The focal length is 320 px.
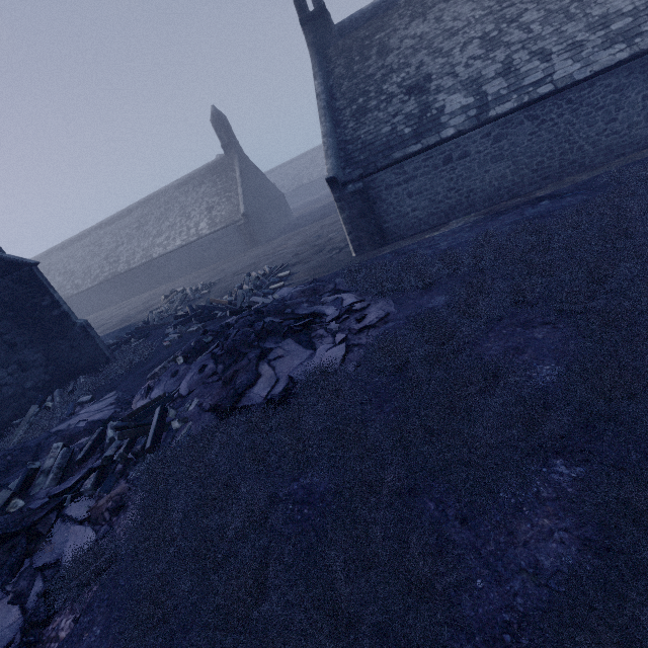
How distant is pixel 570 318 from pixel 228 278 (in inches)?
788

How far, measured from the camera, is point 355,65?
1409cm

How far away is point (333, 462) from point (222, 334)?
21.1 ft

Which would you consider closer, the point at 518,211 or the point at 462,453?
the point at 462,453

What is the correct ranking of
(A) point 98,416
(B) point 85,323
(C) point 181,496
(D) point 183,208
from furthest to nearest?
(D) point 183,208, (B) point 85,323, (A) point 98,416, (C) point 181,496

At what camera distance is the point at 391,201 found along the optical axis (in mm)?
12781

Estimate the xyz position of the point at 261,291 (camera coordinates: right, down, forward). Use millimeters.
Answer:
(-2779, -1469, 14461)

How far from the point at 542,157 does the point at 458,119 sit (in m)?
3.22

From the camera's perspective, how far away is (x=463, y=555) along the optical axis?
9.98 feet

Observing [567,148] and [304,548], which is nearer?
[304,548]

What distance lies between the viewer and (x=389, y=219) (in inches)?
516

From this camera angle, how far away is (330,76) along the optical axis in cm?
1452

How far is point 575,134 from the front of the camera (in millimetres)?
10891

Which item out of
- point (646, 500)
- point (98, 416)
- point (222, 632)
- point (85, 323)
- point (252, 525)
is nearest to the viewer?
point (646, 500)

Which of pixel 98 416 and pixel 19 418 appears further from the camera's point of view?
pixel 19 418

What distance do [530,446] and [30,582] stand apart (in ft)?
22.9

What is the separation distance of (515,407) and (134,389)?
10836 millimetres

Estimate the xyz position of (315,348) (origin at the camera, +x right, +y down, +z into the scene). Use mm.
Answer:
(-203, 586, 7652)

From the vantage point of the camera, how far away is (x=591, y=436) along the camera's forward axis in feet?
11.5

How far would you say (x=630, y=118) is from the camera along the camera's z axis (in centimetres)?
1048

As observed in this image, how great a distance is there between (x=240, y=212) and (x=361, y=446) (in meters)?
30.2

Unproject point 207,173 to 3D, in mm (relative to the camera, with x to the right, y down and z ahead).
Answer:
(-12340, -15865, 34188)

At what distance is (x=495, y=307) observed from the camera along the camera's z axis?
6.00 metres
